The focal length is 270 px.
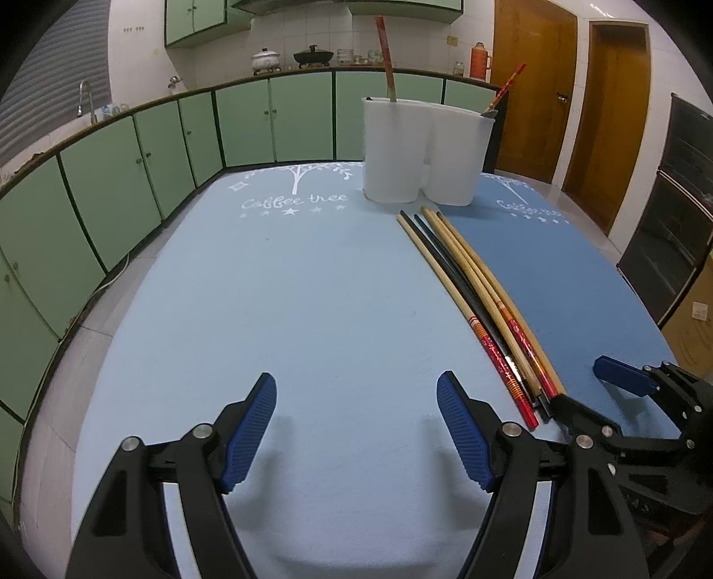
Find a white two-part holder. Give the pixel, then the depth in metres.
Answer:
[424, 152], 0.265 metres

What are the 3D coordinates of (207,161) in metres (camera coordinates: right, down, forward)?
(-1.101, -1.051, 1.614)

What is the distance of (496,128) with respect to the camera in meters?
1.446

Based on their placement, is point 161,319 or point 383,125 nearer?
point 161,319

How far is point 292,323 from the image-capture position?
18.0 cm

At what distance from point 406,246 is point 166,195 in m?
1.652

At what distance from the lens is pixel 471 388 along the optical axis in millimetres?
147

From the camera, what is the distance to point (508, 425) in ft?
0.236

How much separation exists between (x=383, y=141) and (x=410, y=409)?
0.831 ft

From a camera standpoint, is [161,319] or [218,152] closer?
[161,319]

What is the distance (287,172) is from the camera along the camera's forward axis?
37.8 cm

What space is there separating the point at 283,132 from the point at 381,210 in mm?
1872

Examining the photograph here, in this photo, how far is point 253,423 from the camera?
0.283ft

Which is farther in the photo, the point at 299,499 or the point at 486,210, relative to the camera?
the point at 486,210

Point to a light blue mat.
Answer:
[290, 312]

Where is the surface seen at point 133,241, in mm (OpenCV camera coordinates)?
(-1184, -325, 1064)

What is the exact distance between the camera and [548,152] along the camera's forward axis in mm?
1880

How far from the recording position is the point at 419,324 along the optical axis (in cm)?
18.2

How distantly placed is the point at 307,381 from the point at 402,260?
0.432 feet
